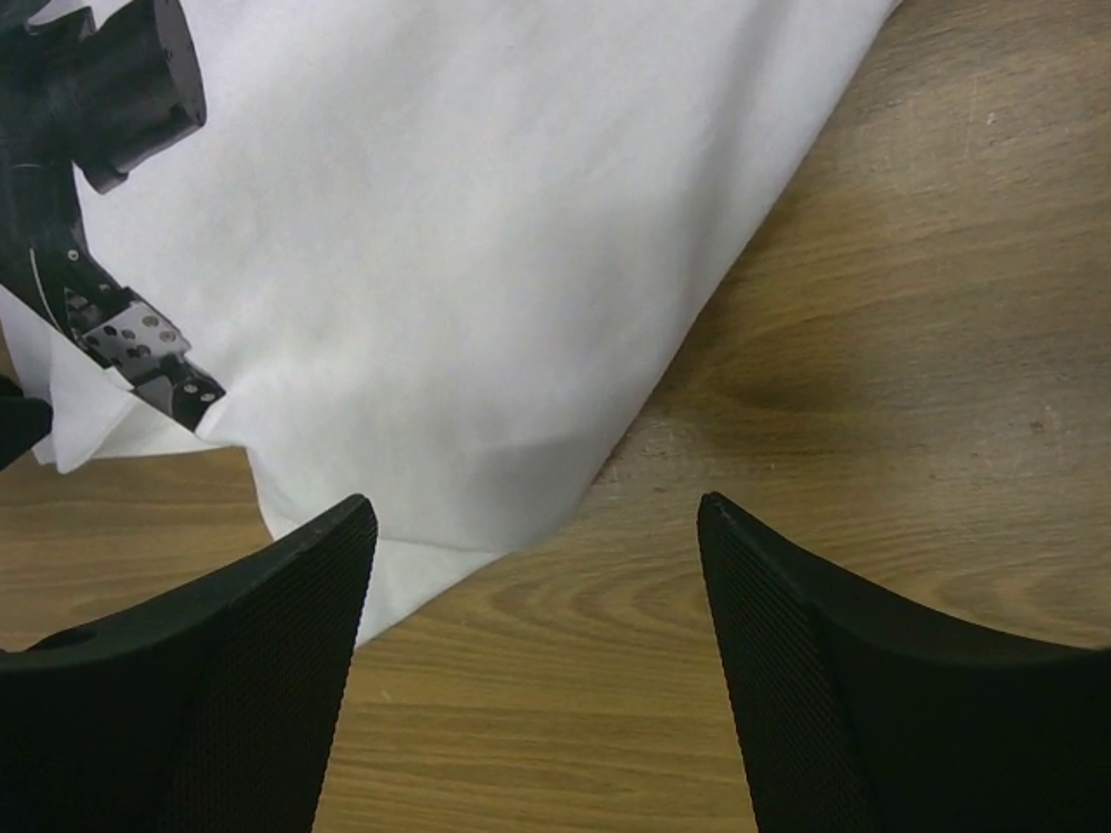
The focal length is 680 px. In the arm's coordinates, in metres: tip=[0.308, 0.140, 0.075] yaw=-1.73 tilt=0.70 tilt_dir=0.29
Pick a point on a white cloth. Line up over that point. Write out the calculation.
White cloth: at (448, 224)
Where the gripper would land: (584, 462)
Offset right in the image ≈ -0.024 m
Offset up in the image ≈ 0.061 m
Image right, in the arm's axes = (cos(yaw), sin(yaw)) = (cos(-1.73), sin(-1.73)) = (-0.159, -0.987)
Image up, in the arm's axes = (-sin(yaw), cos(yaw)) = (0.987, -0.159)
Move = offset right × image right + offset up × image up = -0.024 × (-0.159, -0.987) + 0.061 × (0.987, -0.159) = (0.064, 0.014) m
Goal = tip + move = (0.308, 0.140) + (0.064, 0.014) = (0.372, 0.154) m
Length of the move = √(0.064² + 0.014²) = 0.066 m
Lined up to begin with (within 0.02 m)? 0.066 ≥ 0.02, so no
